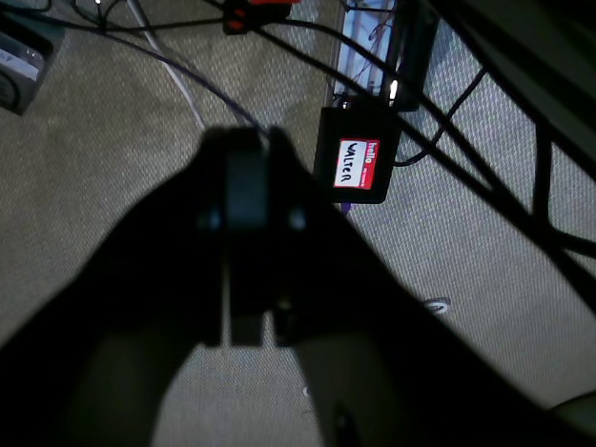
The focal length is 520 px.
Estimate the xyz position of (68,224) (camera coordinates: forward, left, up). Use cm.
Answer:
(79.8, 36.9, -0.2)

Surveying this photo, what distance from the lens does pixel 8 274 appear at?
33.40 inches

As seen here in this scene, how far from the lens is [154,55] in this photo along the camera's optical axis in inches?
25.01

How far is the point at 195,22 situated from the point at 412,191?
415 millimetres

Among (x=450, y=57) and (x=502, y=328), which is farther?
(x=502, y=328)

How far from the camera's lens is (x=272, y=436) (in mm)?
1207

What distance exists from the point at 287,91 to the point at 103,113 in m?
0.26

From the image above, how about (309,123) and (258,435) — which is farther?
(258,435)

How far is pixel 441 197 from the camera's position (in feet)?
2.74

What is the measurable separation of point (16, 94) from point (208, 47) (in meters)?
0.26

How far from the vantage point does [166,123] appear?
2.289 feet

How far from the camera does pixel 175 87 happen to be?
66.3 centimetres

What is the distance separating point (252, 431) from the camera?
1189 millimetres

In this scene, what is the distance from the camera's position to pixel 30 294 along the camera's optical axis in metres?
0.88

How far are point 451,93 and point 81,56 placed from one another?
1.623ft

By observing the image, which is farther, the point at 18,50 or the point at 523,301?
the point at 523,301

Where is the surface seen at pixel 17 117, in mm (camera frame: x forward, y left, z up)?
(682, 395, 149)

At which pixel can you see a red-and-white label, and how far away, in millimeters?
[355, 165], 668 millimeters
